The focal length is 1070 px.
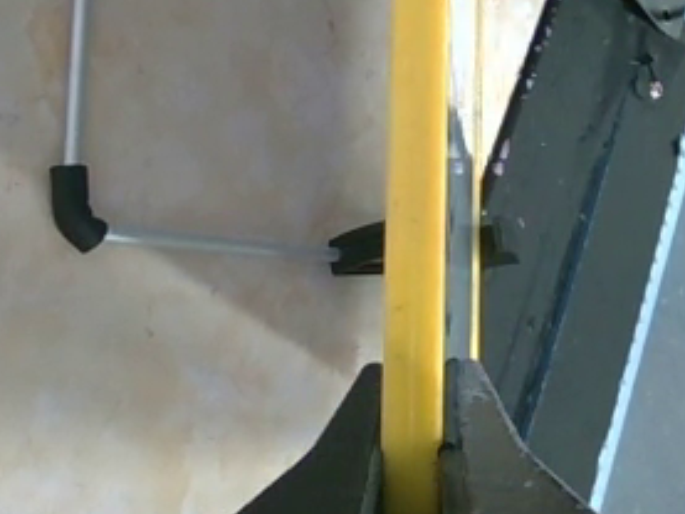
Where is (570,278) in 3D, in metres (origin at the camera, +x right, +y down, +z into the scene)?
(0.102, 0.009, 0.472)

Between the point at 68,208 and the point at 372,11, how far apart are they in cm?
15.2

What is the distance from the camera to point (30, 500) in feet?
0.989

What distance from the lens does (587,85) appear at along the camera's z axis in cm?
49.5

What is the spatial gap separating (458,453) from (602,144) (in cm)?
41.1

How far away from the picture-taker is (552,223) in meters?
0.468

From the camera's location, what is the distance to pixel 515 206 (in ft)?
1.482

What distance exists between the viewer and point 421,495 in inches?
3.80

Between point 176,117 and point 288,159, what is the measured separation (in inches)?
1.80

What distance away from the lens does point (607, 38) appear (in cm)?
50.7

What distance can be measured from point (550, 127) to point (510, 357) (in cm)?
10.7

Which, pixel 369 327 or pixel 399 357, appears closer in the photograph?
pixel 399 357

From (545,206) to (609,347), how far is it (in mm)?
75

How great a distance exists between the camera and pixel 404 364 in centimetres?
11.2

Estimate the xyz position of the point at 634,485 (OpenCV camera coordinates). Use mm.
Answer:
(138, 107, 494)

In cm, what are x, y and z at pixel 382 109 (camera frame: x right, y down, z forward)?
(1.6, -5.5, 40.3)

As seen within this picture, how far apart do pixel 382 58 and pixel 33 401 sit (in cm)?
18.4

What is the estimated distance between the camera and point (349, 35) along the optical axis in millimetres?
395

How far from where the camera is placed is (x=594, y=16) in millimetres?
503
